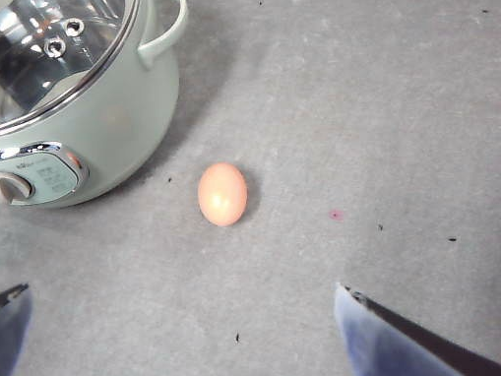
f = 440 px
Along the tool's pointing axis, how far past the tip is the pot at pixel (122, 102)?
9.7 in

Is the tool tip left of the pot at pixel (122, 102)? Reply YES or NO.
NO

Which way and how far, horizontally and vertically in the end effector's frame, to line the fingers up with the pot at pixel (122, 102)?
left by 2.2 in, then up by 1.0 in

